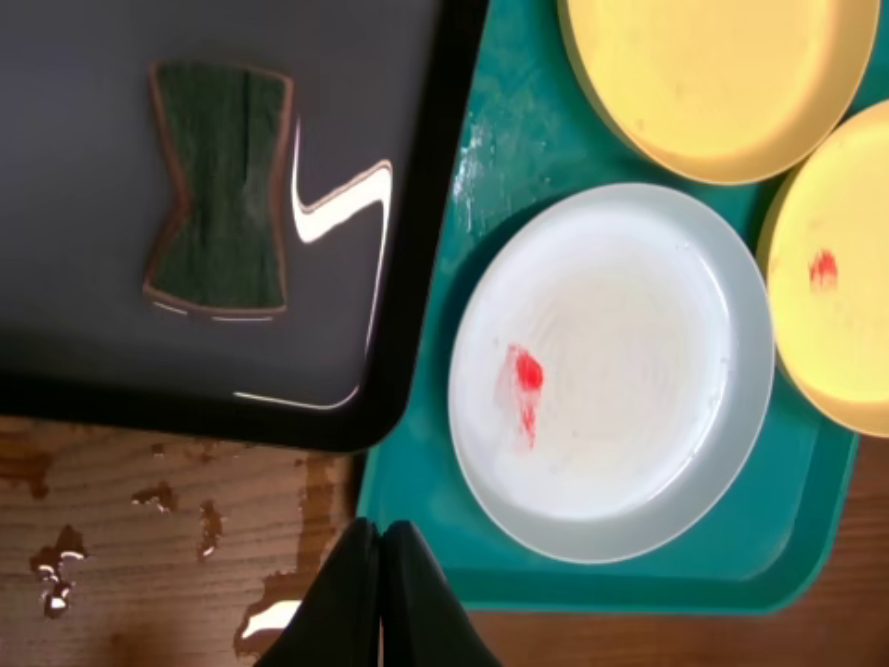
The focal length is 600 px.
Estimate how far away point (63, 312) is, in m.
0.232
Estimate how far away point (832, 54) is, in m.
0.311
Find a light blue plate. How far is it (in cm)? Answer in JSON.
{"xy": [613, 371], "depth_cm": 31.0}
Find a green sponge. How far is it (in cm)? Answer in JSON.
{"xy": [217, 189], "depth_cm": 22.0}
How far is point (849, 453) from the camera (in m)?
0.355
